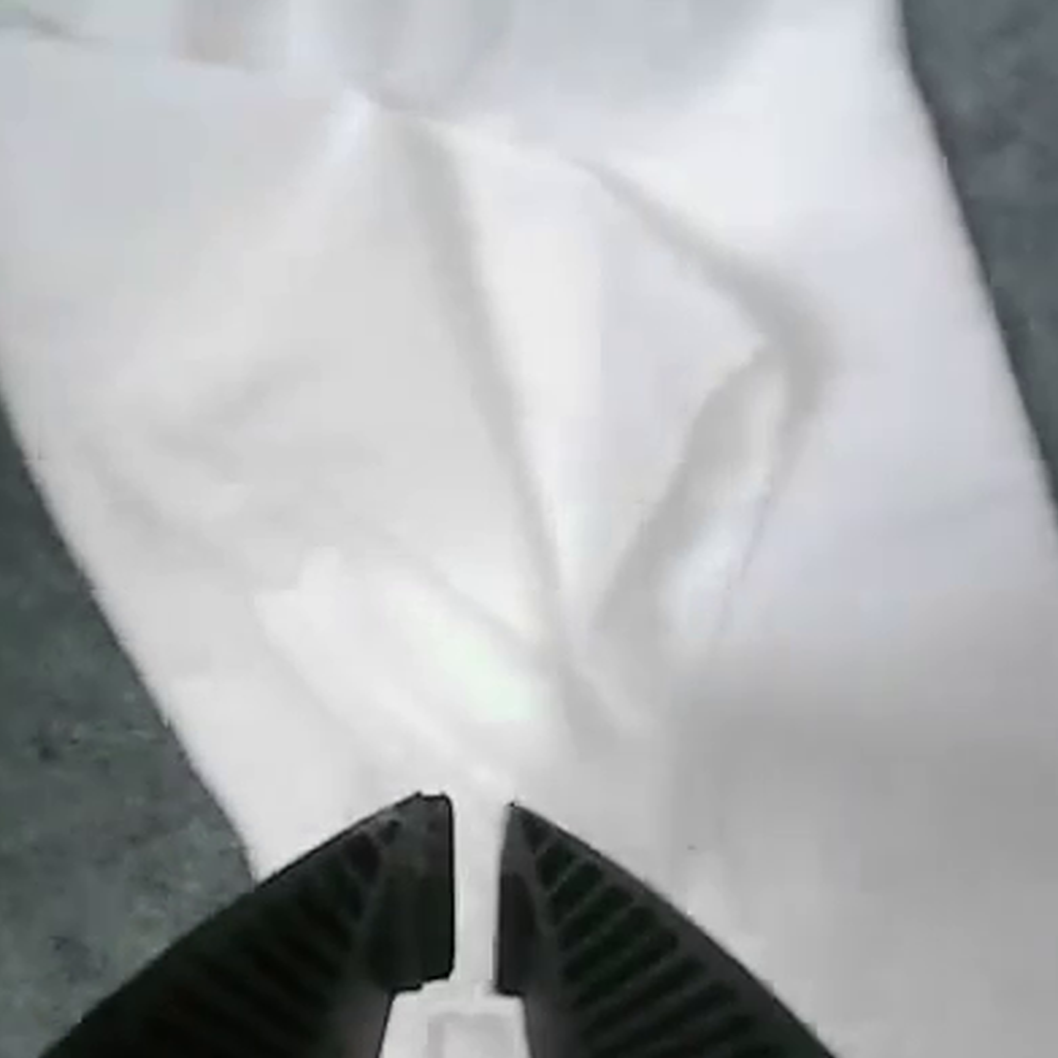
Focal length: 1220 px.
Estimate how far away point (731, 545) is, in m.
0.172
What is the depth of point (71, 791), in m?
0.189
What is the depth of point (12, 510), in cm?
16.9
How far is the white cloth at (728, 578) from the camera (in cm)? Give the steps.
Physical span ≈ 13.0 cm
Edge pixels: (184, 744), (1043, 482)
Span in the image = √((1043 − 184)² + (744 − 482)²) = 898 px
Distance = focal length × physical span ÷ span in the image = 1220 × 13.0 ÷ 898 = 17.7 cm
